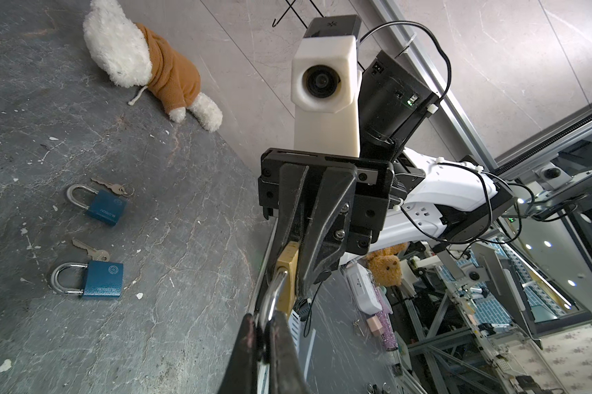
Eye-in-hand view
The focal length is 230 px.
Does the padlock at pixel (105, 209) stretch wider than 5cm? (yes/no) No
